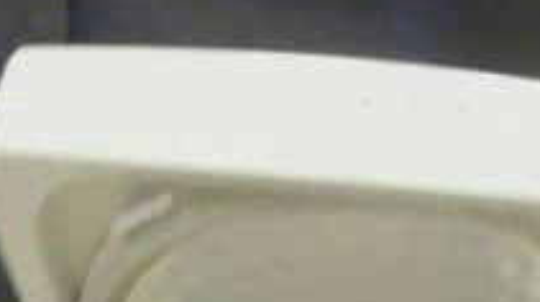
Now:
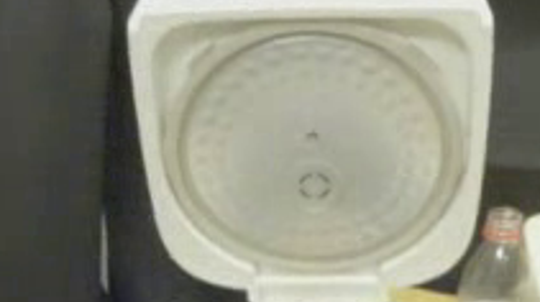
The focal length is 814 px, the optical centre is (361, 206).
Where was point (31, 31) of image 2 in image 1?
out of view
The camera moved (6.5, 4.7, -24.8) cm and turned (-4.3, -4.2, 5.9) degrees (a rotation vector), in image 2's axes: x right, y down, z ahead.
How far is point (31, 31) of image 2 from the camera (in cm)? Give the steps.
In image 1: out of view, so can't triangulate
Depth ≈ 101.5 cm
